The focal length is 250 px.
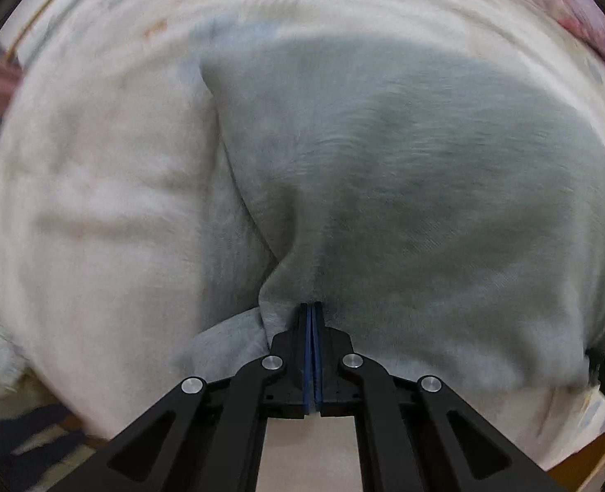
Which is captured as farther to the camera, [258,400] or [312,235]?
[312,235]

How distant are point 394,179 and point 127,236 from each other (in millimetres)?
167

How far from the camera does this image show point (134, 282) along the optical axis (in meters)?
0.139

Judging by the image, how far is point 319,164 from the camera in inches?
4.48

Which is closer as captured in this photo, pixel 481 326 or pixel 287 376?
pixel 287 376

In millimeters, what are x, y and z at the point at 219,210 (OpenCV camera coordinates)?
(-46, -20, 135)

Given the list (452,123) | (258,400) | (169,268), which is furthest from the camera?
(169,268)

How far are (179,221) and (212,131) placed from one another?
59 mm

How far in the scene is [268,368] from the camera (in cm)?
7.5

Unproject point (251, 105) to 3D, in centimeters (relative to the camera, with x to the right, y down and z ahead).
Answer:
(-3.0, -8.1, 12.8)

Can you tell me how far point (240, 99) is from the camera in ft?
0.426

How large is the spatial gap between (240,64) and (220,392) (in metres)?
0.173

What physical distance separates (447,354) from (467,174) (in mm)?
94

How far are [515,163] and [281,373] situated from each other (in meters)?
0.150

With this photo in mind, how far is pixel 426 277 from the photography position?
11.4 cm

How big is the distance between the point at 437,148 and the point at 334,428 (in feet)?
0.519

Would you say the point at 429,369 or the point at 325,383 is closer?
the point at 325,383

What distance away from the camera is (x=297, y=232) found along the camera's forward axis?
0.387ft

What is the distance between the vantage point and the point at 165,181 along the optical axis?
139mm

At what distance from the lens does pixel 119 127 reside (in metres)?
0.149

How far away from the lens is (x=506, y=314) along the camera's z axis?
10.2 cm

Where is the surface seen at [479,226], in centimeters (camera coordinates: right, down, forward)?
(8.8, -1.0, 10.4)

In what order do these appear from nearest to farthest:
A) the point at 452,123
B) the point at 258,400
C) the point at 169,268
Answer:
the point at 258,400
the point at 452,123
the point at 169,268
